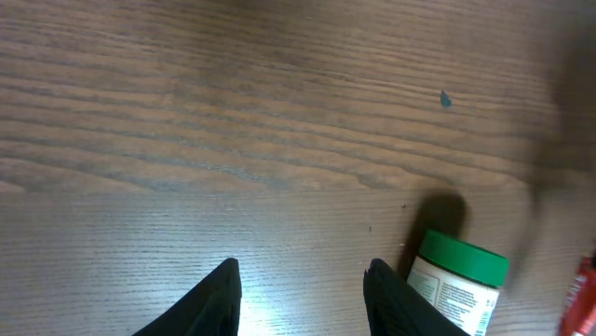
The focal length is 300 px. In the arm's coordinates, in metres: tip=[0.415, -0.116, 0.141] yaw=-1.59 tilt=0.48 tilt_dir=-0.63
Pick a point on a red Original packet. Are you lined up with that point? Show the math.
Red Original packet: at (578, 320)
Going straight down, the gripper lands at: (244, 197)
Gap right in the image ≈ 0.393 m
Gap up in the image ≈ -0.160 m
Image right, in the arm's axes = (cos(yaw), sin(yaw)) = (cos(-1.59), sin(-1.59)) = (-0.019, -1.000)
Image up, in the arm's axes = (-sin(yaw), cos(yaw)) = (1.000, -0.019)
Move = gap right × image right + gap up × image up = 0.393 × (-0.019, -1.000) + (-0.160) × (1.000, -0.019) = (-0.167, -0.390) m
Goal = tip + move = (0.415, -0.116) + (-0.167, -0.390) = (0.248, -0.506) m
Length of the move = √((-0.167)² + (-0.390)²) = 0.424 m
Lined up (within 0.02 m)? 0.424 ≥ 0.02, so no
